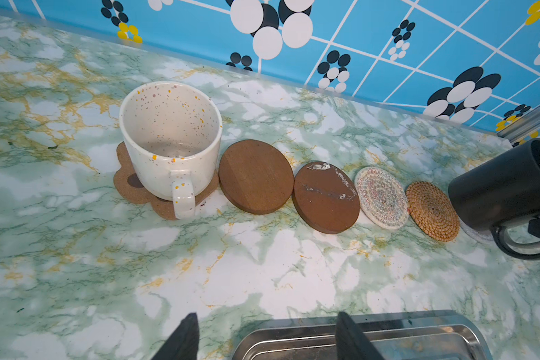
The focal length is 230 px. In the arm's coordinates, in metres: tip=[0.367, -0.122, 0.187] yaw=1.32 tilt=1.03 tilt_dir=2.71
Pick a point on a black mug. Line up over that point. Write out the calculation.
Black mug: at (511, 186)
Going straight down, the gripper lands at: (214, 334)
Gap right in the picture ≈ 0.322 m
Gap up in the picture ≈ 0.141 m
Picture right, in the arm's axes = (cos(yaw), sin(yaw)) = (cos(1.32), sin(1.32)) = (0.248, 0.969)
Picture up, in the arm's axes = (-sin(yaw), cos(yaw)) = (-0.969, 0.248)
Move = gap right × picture right + gap up × picture up = 0.322 × (0.248, 0.969) + 0.141 × (-0.969, 0.248) = (-0.057, 0.347) m
Goal = tip + move = (0.367, -0.122) + (-0.057, 0.347) = (0.310, 0.225) m
Length of the move = √((-0.057)² + 0.347²) = 0.352 m
Lined up before moving (within 0.02 m)? 0.352 ≥ 0.02, so no
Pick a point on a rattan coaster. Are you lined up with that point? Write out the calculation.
Rattan coaster: at (433, 211)
Going straight down, the gripper lands at: (214, 334)
Gap right in the picture ≈ 0.356 m
Gap up in the picture ≈ 0.174 m
Picture right, in the arm's axes = (cos(yaw), sin(yaw)) = (cos(1.32), sin(1.32)) = (0.248, 0.969)
Picture up, in the arm's axes = (-sin(yaw), cos(yaw)) = (-0.969, 0.248)
Move = gap right × picture right + gap up × picture up = 0.356 × (0.248, 0.969) + 0.174 × (-0.969, 0.248) = (-0.080, 0.388) m
Goal = tip + move = (0.367, -0.122) + (-0.080, 0.388) = (0.287, 0.266) m
Length of the move = √((-0.080)² + 0.388²) = 0.396 m
Lined up (within 0.02 m)? 0.396 ≥ 0.02, so no
